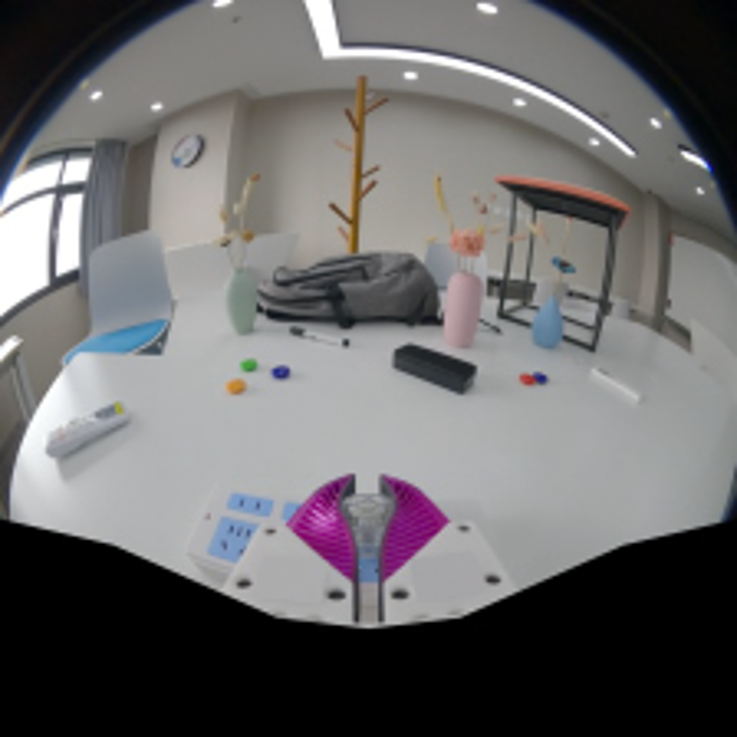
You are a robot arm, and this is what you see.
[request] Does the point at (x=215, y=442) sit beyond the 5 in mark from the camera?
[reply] Yes
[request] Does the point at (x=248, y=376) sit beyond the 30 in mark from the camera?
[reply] No
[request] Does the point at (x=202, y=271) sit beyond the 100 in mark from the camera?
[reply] No
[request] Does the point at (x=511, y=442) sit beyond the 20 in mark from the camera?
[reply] No
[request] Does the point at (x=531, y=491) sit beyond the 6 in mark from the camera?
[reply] Yes
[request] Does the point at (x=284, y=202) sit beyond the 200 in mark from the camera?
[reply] No
